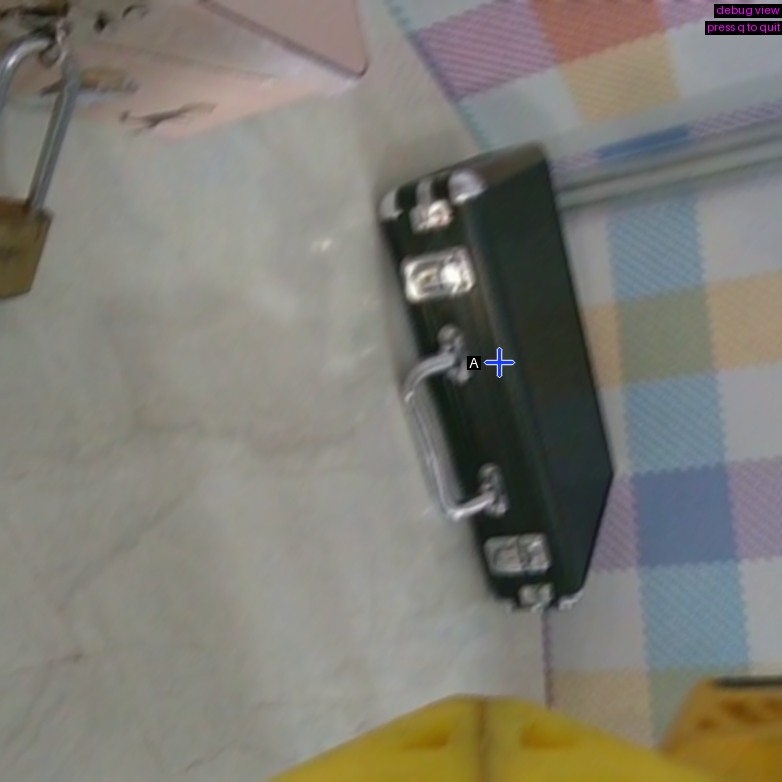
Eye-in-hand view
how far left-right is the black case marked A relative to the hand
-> 0.014 m right.
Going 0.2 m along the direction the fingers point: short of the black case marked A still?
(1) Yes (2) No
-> 1
